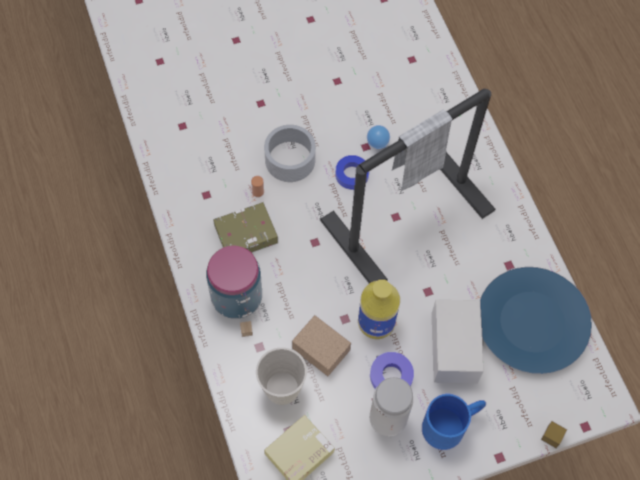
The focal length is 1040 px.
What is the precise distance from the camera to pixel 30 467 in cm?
249.7

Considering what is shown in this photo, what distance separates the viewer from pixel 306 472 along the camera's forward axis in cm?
160.8

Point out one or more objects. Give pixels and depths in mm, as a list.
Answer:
- plate (535, 320): 1749 mm

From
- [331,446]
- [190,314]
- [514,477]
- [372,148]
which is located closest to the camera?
[331,446]

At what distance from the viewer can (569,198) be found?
9.295 feet

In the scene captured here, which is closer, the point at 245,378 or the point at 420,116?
the point at 245,378

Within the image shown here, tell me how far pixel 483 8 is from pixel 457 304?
1.64 metres

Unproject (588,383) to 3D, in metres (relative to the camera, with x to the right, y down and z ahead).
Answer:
(0.439, 0.235, 1.707)

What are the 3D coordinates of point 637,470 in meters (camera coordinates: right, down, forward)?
(0.765, 0.555, 2.516)

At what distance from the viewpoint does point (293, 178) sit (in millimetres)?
1847

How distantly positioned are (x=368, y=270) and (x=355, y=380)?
0.19m

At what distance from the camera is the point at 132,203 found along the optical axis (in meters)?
2.81

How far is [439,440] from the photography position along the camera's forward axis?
5.289 ft

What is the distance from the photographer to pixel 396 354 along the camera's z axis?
5.589 feet

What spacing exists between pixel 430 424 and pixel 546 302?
0.33 metres

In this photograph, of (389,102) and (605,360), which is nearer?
(605,360)

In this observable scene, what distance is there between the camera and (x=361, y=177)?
5.081 feet

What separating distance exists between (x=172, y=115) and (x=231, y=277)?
410 millimetres
